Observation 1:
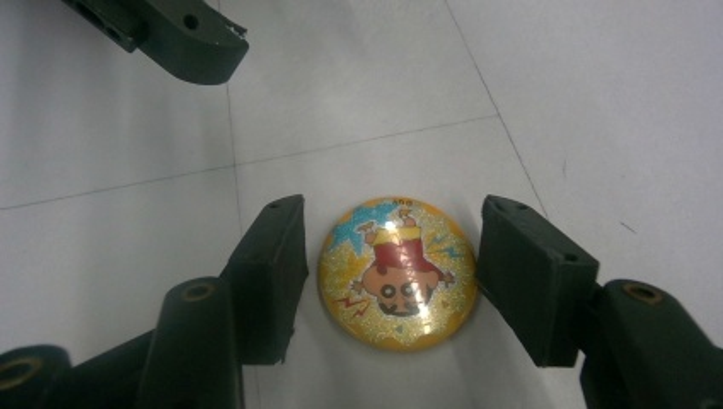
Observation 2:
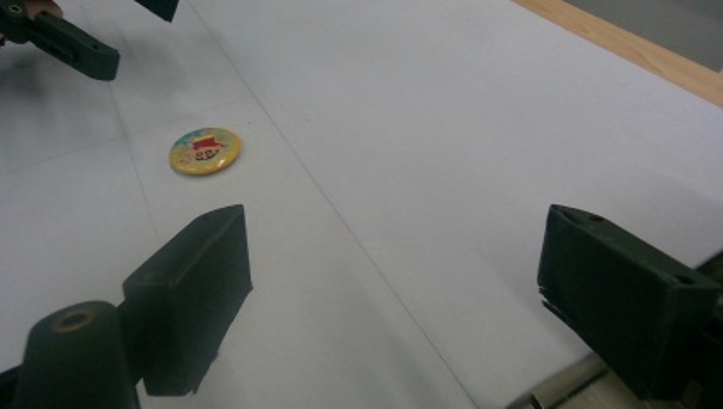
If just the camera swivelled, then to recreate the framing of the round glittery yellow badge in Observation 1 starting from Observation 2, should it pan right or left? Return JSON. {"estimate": "left"}
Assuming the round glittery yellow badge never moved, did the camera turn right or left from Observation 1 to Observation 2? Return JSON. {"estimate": "right"}
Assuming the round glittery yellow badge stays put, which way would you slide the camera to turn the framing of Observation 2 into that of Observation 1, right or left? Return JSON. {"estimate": "left"}
